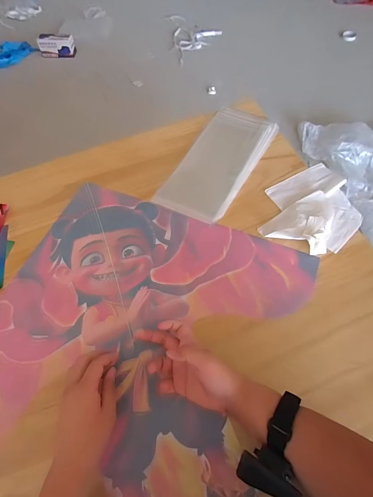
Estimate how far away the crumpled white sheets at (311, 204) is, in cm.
61.6
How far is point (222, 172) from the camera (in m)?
0.681
